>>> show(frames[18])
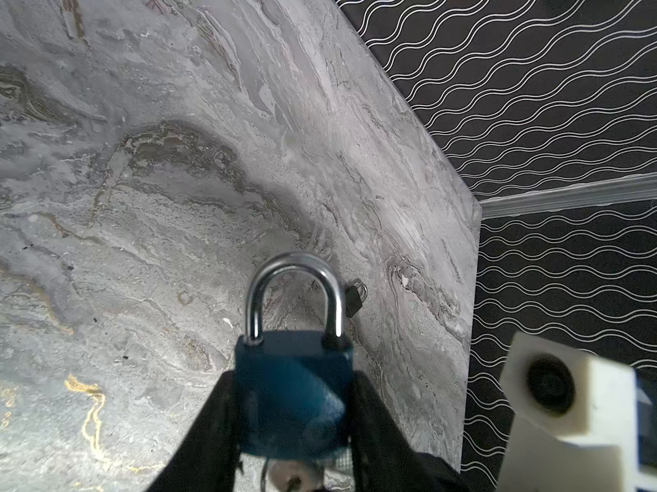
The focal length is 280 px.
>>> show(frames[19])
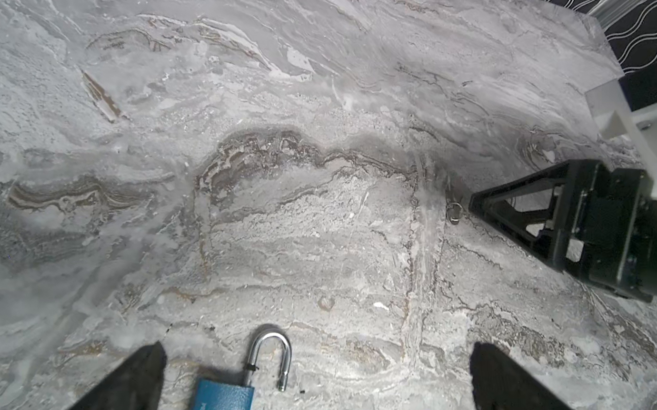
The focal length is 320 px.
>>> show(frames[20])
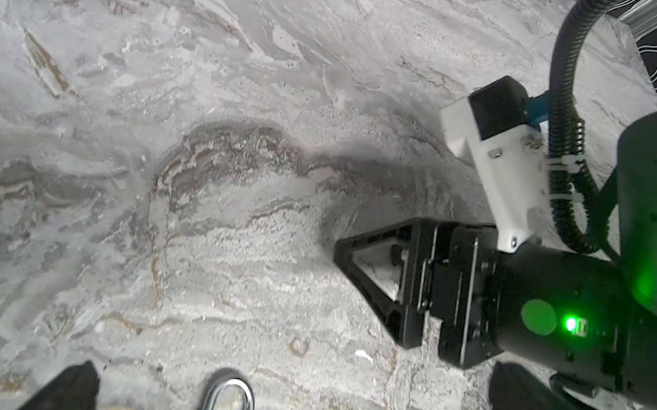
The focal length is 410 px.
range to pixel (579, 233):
23 cm
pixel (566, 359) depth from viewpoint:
21 cm
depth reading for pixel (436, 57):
45 cm
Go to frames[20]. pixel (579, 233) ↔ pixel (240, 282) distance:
20 cm
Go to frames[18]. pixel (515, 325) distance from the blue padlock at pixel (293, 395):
74 cm
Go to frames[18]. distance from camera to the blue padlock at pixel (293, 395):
8 cm
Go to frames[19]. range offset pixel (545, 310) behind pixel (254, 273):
9 cm
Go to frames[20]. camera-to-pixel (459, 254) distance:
22 cm
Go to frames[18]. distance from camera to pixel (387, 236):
48 cm
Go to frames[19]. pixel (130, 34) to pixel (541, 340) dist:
48 cm
